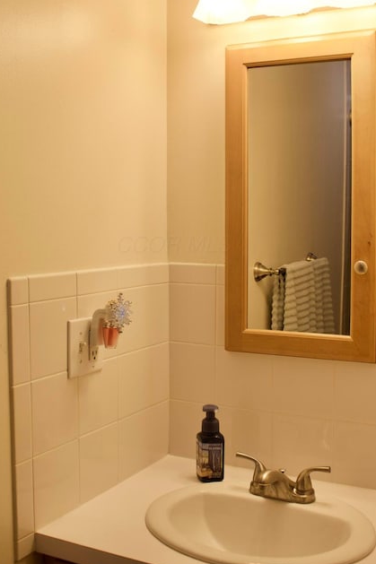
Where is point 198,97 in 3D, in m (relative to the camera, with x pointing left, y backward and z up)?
(-0.03, -1.79, 0.51)

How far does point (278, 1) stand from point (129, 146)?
1.69ft

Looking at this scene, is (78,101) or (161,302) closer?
(78,101)

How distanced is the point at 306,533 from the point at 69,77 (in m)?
1.15

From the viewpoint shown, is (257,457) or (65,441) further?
(257,457)

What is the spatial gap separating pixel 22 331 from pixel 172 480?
0.64 metres

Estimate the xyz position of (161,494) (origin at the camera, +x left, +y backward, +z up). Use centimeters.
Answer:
(7, -160, -51)

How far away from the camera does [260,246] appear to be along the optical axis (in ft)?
5.70

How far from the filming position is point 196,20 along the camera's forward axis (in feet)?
5.80

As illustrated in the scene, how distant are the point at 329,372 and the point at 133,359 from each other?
0.50 m

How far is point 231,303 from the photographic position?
177 centimetres

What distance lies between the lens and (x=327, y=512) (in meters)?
1.50

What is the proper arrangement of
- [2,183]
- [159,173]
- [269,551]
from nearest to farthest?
[2,183] → [269,551] → [159,173]

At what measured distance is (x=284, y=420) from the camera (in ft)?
5.70

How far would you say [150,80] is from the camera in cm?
175

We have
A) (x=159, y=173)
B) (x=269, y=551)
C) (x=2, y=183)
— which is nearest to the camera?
(x=2, y=183)

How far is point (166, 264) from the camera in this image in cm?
185

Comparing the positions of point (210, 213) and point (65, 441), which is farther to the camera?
point (210, 213)

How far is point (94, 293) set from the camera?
1.53 m

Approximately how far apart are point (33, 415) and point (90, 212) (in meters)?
0.48

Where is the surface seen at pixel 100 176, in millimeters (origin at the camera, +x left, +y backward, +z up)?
(211, -1553, 254)

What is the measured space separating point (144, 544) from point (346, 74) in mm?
1168

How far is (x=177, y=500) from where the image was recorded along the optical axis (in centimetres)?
155
